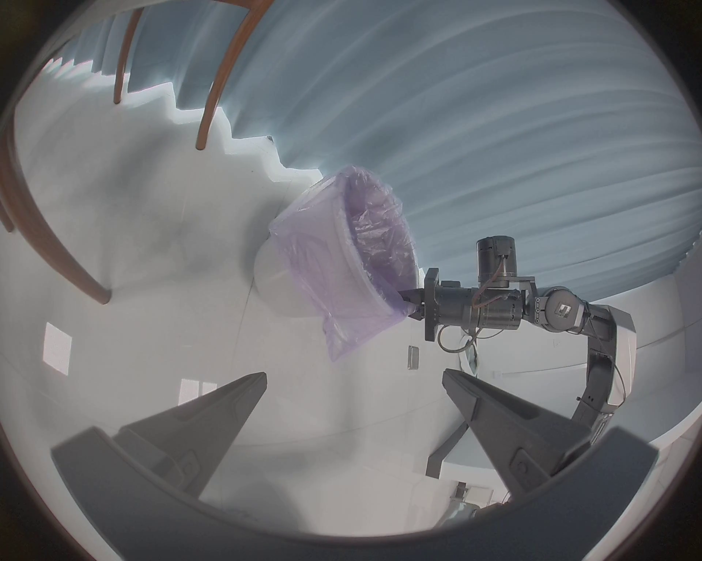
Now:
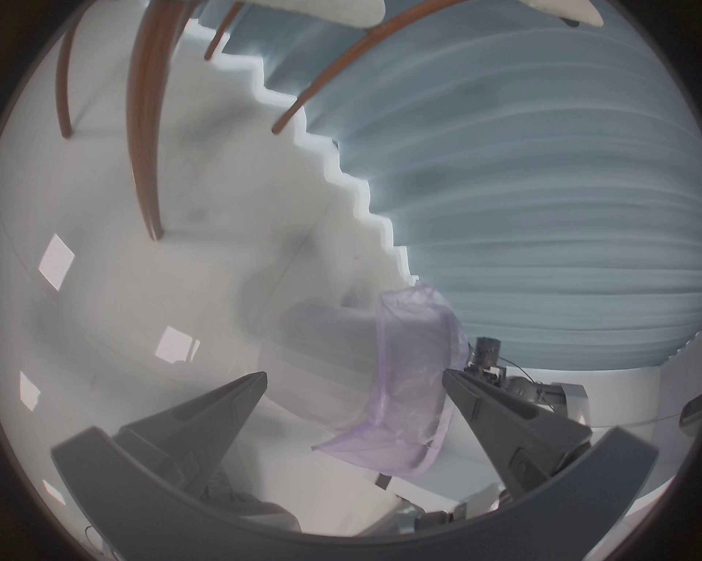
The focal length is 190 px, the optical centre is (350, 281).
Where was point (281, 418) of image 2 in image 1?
[298, 447]
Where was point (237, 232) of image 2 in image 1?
[185, 267]
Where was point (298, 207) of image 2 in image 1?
[246, 218]
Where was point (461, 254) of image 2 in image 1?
[442, 214]
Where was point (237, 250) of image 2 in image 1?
[190, 286]
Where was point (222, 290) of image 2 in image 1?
[187, 333]
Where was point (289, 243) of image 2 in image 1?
[247, 259]
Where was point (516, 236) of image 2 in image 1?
[495, 177]
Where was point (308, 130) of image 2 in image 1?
[235, 135]
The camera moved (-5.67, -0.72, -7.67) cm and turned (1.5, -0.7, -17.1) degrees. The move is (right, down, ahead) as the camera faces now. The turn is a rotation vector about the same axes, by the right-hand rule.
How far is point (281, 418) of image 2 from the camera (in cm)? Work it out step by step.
Match in image 1: (298, 447)
Lens distortion: too large to triangulate
Depth ≈ 46.8 cm
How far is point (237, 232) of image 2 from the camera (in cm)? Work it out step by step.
Match in image 1: (185, 267)
Lens distortion: too large to triangulate
Depth ≈ 42.3 cm
